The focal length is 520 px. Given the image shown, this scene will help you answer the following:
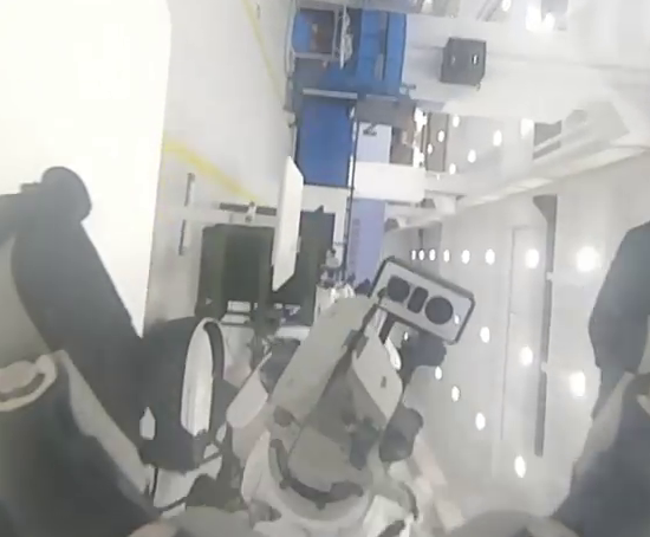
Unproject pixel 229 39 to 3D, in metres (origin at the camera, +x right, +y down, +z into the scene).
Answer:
(-0.630, -1.589, 3.505)

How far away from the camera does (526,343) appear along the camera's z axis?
6.37 m

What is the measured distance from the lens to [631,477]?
2.89 inches

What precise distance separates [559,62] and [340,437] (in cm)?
627.6

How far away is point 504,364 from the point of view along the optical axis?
6475 millimetres

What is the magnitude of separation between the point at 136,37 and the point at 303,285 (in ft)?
8.35

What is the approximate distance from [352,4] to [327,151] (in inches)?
63.49

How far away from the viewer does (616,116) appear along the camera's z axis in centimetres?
518.8

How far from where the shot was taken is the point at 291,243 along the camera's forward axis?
265.8 cm

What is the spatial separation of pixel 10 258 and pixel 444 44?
6.20 meters

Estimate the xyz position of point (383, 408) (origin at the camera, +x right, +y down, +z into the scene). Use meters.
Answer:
(0.028, 0.060, 0.243)

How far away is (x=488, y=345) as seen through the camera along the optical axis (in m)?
6.66

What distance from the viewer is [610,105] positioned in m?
5.23

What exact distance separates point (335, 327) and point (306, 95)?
19.419 ft

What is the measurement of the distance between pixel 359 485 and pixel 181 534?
25.5cm

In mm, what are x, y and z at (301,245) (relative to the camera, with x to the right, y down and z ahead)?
(-116, -165, 3204)

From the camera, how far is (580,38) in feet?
17.90

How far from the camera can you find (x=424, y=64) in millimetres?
5675
